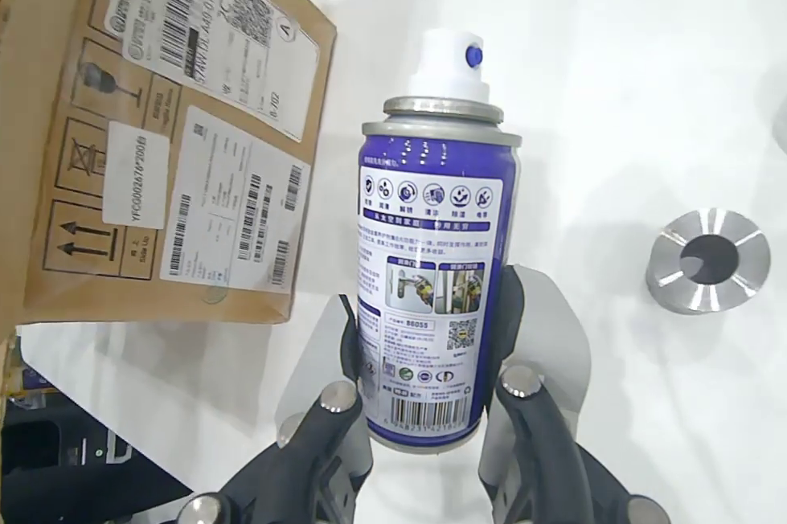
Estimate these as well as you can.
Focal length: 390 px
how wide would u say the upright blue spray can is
Roughly 0.038m
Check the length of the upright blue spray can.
Roughly 0.110m
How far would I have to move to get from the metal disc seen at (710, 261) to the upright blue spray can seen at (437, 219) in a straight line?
Roughly 0.111m
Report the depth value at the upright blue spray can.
Roughly 0.086m
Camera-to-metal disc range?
Roughly 0.139m
